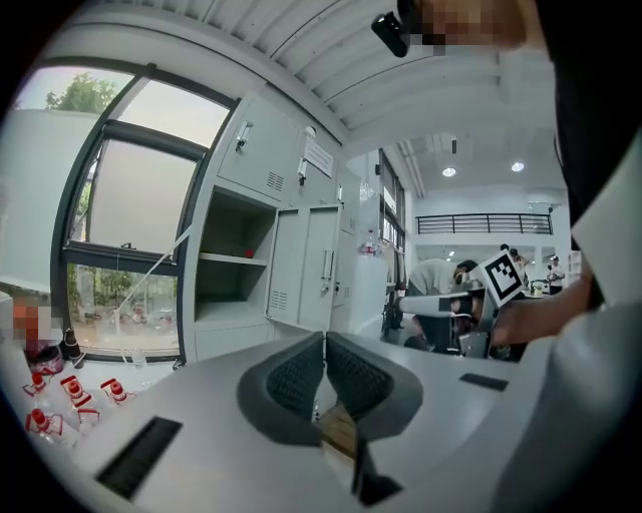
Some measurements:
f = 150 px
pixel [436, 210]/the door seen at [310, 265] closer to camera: the door seen at [310, 265]
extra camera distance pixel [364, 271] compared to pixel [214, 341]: 644mm
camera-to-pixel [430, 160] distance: 4061mm
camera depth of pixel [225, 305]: 578mm
